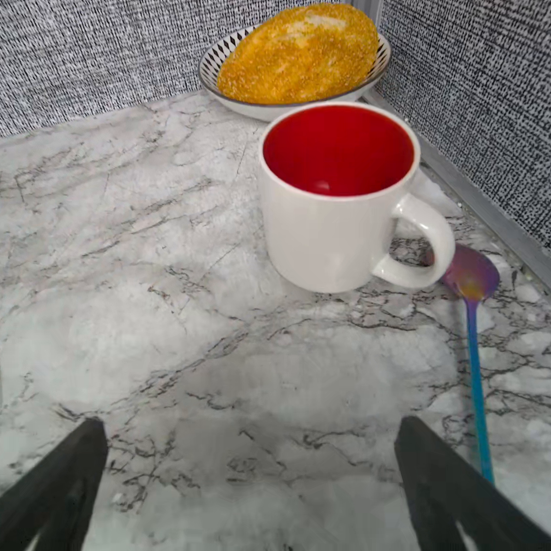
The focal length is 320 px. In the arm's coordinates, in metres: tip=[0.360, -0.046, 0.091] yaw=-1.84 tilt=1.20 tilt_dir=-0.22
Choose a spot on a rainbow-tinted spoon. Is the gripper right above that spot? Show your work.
Rainbow-tinted spoon: pixel (471, 296)
Going straight down, the gripper lands at: (271, 486)
Gap right in the picture: about 0.119 m
Gap up in the picture: about 0.081 m
Picture right, in the arm's axes = (cos(yaw), sin(yaw)) = (cos(-1.84), sin(-1.84)) = (-0.266, -0.964)
Picture up, in the arm's axes = (-sin(yaw), cos(yaw)) = (0.964, -0.266)
Move = gap right * picture right + gap up * picture up = 0.119 * (-0.266, -0.964) + 0.081 * (0.964, -0.266) = (0.046, -0.136) m
New position = tip + move = (0.360, -0.046) + (0.046, -0.136) = (0.406, -0.182) m
Length of the move = sqrt(0.046^2 + (-0.136)^2) = 0.144 m
Lined up (within 0.02 m)? 0.144 >= 0.02, so no
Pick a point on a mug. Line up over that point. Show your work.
Mug: pixel (330, 201)
Going straight down, the gripper lands at: (271, 486)
Gap right in the picture: about 0.036 m
Gap up in the picture: about 0.094 m
Picture right, in the arm's axes = (cos(yaw), sin(yaw)) = (cos(-1.84), sin(-1.84)) = (-0.266, -0.964)
Picture up, in the arm's axes = (-sin(yaw), cos(yaw)) = (0.964, -0.266)
Move = gap right * picture right + gap up * picture up = 0.036 * (-0.266, -0.964) + 0.094 * (0.964, -0.266) = (0.081, -0.060) m
New position = tip + move = (0.360, -0.046) + (0.081, -0.060) = (0.441, -0.106) m
Length of the move = sqrt(0.081^2 + (-0.060)^2) = 0.101 m
Lined up to begin with (within 0.02 m)? 0.101 >= 0.02, so no
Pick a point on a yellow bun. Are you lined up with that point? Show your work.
Yellow bun: pixel (298, 54)
Going straight down, the gripper lands at: (271, 486)
Gap right in the picture: about 0.040 m
Gap up in the picture: about 0.302 m
Picture right, in the arm's axes = (cos(yaw), sin(yaw)) = (cos(-1.84), sin(-1.84)) = (-0.266, -0.964)
Picture up, in the arm's axes = (-sin(yaw), cos(yaw)) = (0.964, -0.266)
Move = gap right * picture right + gap up * picture up = 0.040 * (-0.266, -0.964) + 0.302 * (0.964, -0.266) = (0.280, -0.119) m
New position = tip + move = (0.360, -0.046) + (0.280, -0.119) = (0.640, -0.165) m
Length of the move = sqrt(0.280^2 + (-0.119)^2) = 0.304 m
Lined up (within 0.02 m)? 0.304 >= 0.02, so no
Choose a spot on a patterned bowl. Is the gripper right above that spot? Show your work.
Patterned bowl: pixel (209, 60)
Going straight down, the gripper lands at: (271, 486)
Gap right in the picture: about -0.059 m
Gap up in the picture: about 0.395 m
Picture right, in the arm's axes = (cos(yaw), sin(yaw)) = (cos(-1.84), sin(-1.84)) = (-0.266, -0.964)
Picture up, in the arm's axes = (-sin(yaw), cos(yaw)) = (0.964, -0.266)
Move = gap right * picture right + gap up * picture up = -0.059 * (-0.266, -0.964) + 0.395 * (0.964, -0.266) = (0.396, -0.048) m
New position = tip + move = (0.360, -0.046) + (0.396, -0.048) = (0.756, -0.094) m
Length of the move = sqrt(0.396^2 + (-0.048)^2) = 0.399 m
Lined up (within 0.02 m)? 0.399 >= 0.02, so no
